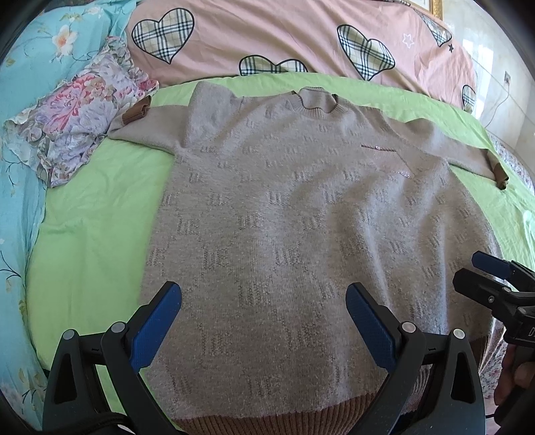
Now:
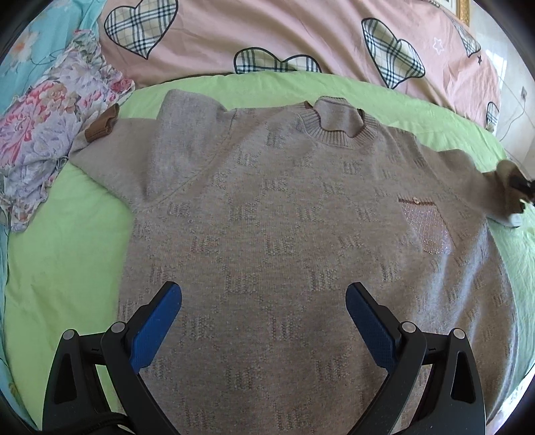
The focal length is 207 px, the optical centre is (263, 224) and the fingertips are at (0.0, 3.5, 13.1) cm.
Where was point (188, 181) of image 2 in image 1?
[213, 136]
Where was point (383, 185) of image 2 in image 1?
[349, 138]
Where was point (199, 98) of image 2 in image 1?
[219, 87]
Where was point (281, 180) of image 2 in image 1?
[275, 134]
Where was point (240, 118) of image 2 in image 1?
[246, 103]
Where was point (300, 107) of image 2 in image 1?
[288, 94]
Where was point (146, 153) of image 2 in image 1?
[181, 122]
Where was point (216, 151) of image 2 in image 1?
[231, 121]
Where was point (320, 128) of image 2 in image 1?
[303, 107]
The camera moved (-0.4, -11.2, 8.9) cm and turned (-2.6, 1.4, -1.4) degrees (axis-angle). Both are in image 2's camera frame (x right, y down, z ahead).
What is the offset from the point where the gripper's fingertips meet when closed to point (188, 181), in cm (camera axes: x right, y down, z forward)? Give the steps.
Same point in image 1: (213, 136)
Lens distortion: too large to triangulate
Depth ≈ 20.9 cm
Right of the camera ≈ -8.1 cm
Down from the camera ≈ -4.7 cm
Offset = (right, down, depth) − fingertips = (-8.1, -4.7, 20.9) − (0.0, 3.5, 13.1) = (-8.1, -8.2, 7.8) cm
Is that point where the fingertips would close? no
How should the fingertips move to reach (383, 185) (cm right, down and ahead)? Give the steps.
Same point in image 1: (349, 138)
Lens distortion: too large to triangulate
Depth ≈ 22.2 cm
Right of the camera ≈ 14.9 cm
Down from the camera ≈ -4.8 cm
Offset = (right, down, depth) − fingertips = (14.9, -4.8, 22.2) − (0.0, 3.5, 13.1) = (14.9, -8.3, 9.1) cm
Is that point where the fingertips would close? no
